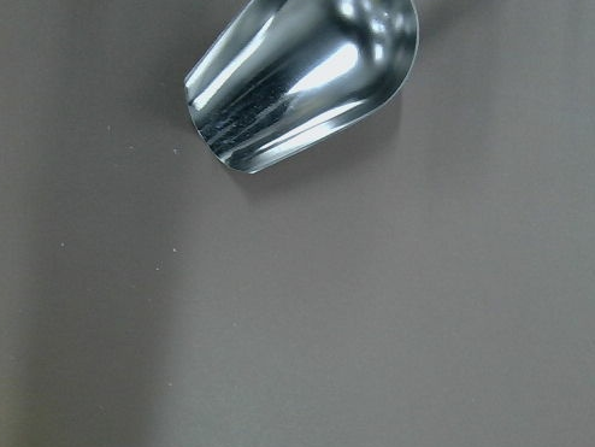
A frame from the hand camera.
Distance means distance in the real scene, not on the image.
dist the spot at (446, 265) to the spot at (95, 147): 24 cm
3D dist the spot at (112, 125) to the spot at (125, 405): 18 cm
the spot at (125, 405) depth value: 36 cm
the spot at (555, 29) depth (from camera): 36 cm
